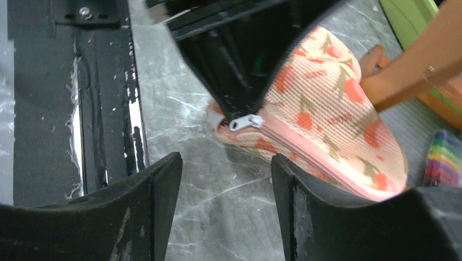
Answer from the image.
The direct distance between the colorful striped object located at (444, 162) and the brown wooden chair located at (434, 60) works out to 8 inches.
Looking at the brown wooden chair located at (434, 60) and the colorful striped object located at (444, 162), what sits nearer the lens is the brown wooden chair.
